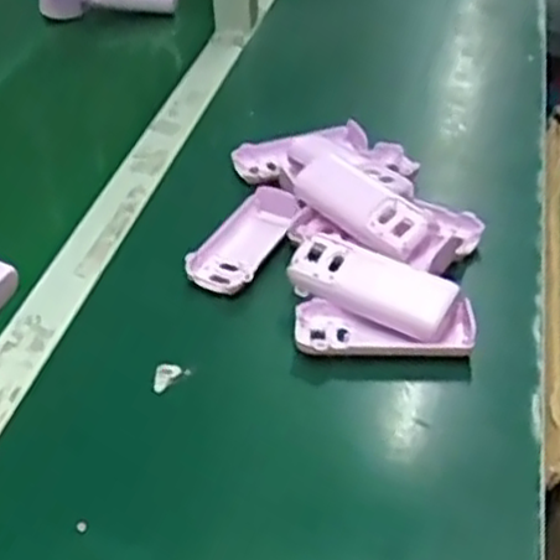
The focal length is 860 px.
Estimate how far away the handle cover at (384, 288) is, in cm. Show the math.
Endpoints: (293, 255), (450, 318)
Actual size ≈ 10.9 cm
Size in the image = √((450 − 293)² + (318 − 255)²) = 169 px
Depth = focal length × actual size / size in the image = 860 × 10.9 / 169 = 55.5 cm
